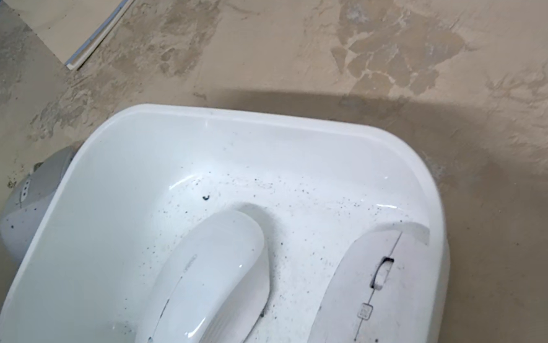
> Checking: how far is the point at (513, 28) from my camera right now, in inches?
Somewhere near 9.3 in.
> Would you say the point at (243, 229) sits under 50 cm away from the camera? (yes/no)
yes
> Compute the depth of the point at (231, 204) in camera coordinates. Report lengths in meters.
Its depth is about 0.312 m.
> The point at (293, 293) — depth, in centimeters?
Roughly 26.0 cm from the viewpoint.
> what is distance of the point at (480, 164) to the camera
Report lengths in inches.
About 8.6 in from the camera.
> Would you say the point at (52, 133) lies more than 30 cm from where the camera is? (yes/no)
yes
